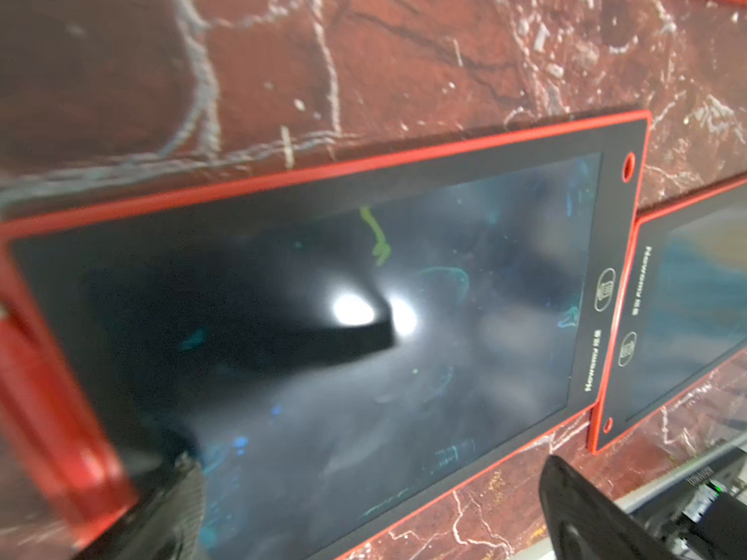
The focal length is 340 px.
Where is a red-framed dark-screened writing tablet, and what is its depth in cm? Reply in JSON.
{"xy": [343, 327], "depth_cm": 10.7}
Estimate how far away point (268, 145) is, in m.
0.09
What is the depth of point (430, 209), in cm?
10.7
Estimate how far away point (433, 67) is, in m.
0.10
